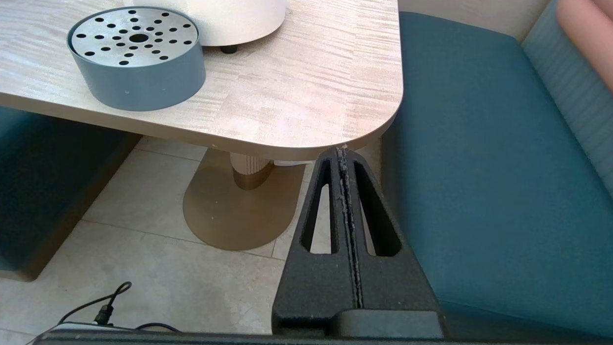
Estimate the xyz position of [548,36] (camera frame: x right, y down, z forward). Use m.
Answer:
(0.883, -0.496, 1.137)

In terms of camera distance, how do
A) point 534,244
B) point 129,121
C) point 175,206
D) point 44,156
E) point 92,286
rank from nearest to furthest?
point 129,121, point 534,244, point 44,156, point 92,286, point 175,206

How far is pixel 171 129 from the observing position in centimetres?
31.6

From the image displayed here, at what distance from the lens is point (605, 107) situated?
876mm

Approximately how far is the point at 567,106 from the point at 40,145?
59.94 inches

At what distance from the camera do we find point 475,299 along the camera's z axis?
1.867 feet

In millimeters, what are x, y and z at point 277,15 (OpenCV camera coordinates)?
(-39, -205, 413)

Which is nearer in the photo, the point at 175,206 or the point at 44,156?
the point at 44,156

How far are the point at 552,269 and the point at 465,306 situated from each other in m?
0.21

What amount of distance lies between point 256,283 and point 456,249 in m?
0.61

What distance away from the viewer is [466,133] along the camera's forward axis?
0.84m

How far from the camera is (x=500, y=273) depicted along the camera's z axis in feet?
1.96

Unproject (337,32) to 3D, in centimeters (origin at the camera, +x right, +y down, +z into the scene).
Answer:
(4.6, -21.1, 47.4)

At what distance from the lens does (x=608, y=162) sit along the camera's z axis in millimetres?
842

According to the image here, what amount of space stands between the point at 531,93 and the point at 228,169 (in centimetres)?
108.6

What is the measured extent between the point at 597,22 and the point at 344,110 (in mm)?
1017

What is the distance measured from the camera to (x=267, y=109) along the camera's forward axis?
34.4cm

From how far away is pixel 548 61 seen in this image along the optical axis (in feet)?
3.66

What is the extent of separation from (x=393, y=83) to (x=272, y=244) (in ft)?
2.56

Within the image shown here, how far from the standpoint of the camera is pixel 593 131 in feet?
2.97

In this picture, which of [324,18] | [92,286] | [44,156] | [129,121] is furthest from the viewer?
[92,286]

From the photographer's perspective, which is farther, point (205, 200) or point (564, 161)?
point (205, 200)

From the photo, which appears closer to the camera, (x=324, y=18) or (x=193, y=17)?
(x=193, y=17)
